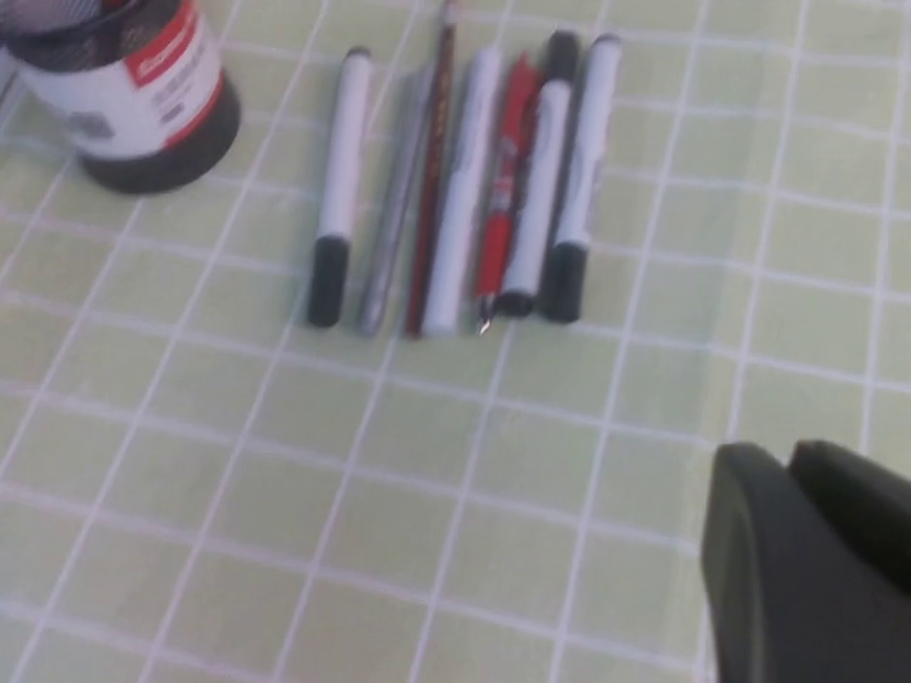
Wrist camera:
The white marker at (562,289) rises 1.5 cm from the table.
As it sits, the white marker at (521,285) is 1.5 cm tall.
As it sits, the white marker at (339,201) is 1.6 cm tall.
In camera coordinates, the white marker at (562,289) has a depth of 35.8 cm.
